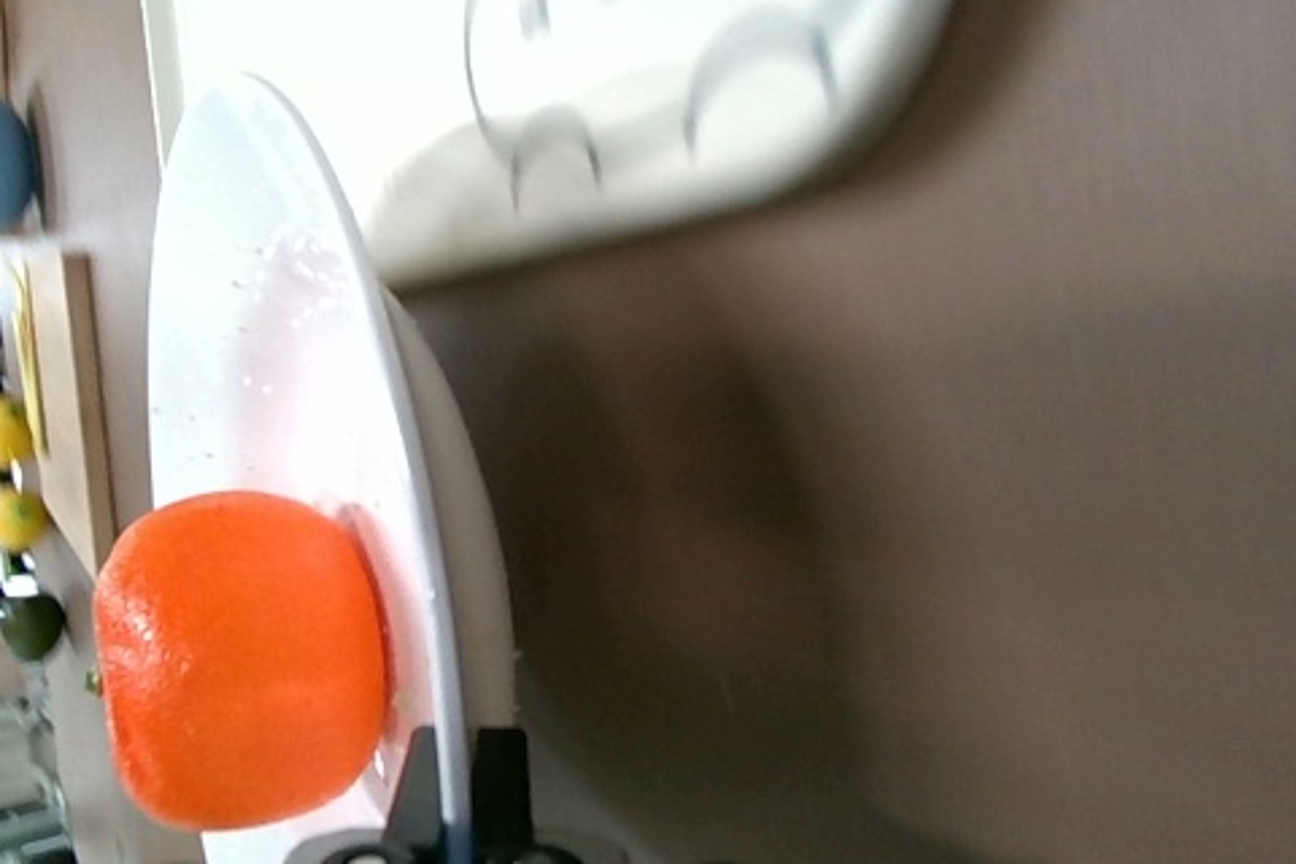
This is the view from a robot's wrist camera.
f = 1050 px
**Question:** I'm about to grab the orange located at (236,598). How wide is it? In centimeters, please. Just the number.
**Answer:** 5.4

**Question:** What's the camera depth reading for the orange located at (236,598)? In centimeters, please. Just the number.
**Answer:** 20.6

